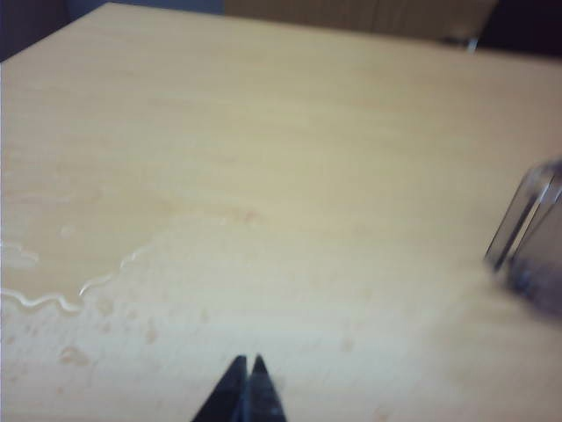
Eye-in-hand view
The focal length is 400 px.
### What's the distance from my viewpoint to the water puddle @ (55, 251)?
Around 0.286 m.

